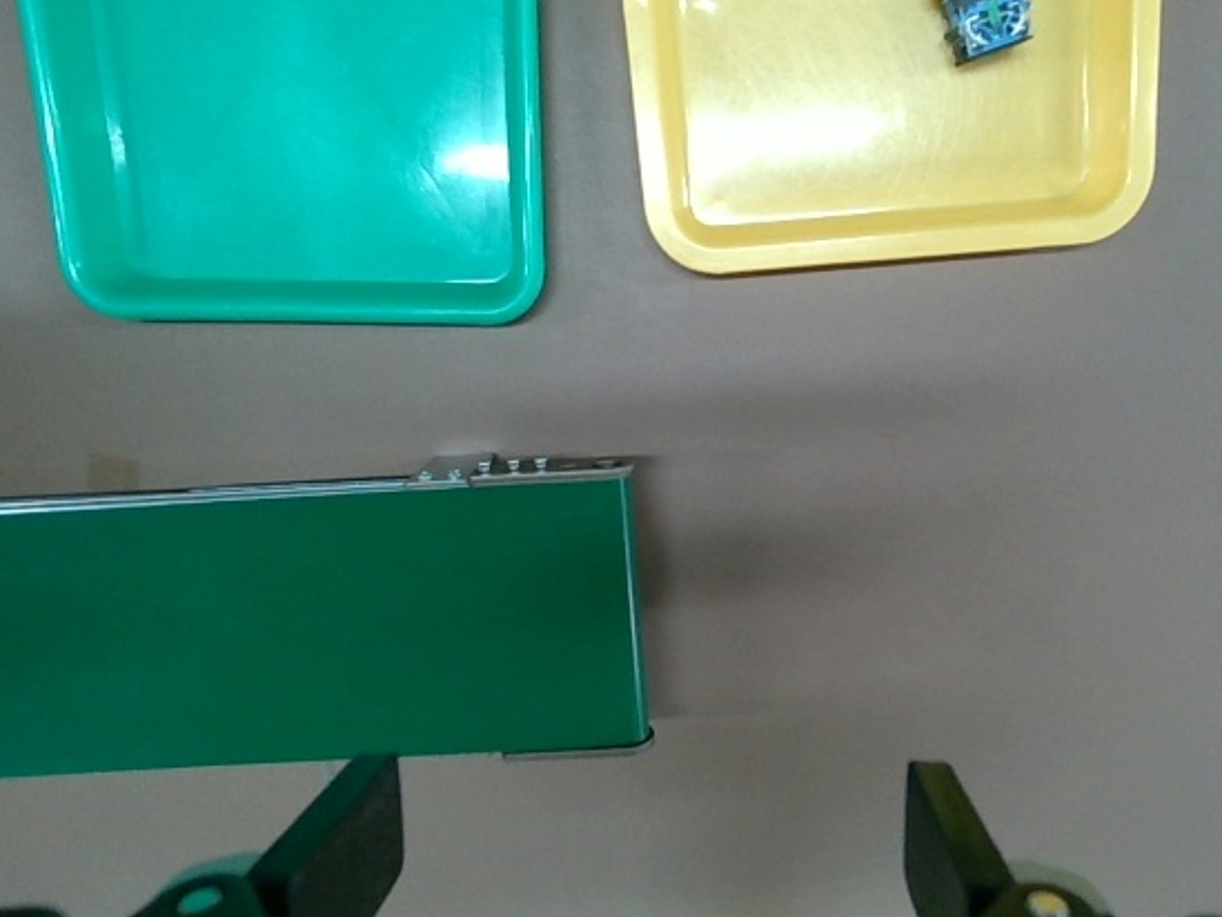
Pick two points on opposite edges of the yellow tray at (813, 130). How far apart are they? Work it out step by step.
True size: about 26.4 cm
Edge pixels: (635, 102), (1154, 102)
Size in the image = 1154 - 635 = 519 px
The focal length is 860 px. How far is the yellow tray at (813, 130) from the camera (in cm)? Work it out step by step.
Depth = focal length * true size / size in the image = 860 * 26.4 / 519 = 43.7 cm
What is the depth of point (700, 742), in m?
0.545
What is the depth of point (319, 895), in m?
0.119
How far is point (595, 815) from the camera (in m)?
0.557
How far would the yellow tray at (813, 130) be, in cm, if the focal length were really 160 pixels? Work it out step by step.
Depth = focal length * true size / size in the image = 160 * 26.4 / 519 = 8.1 cm
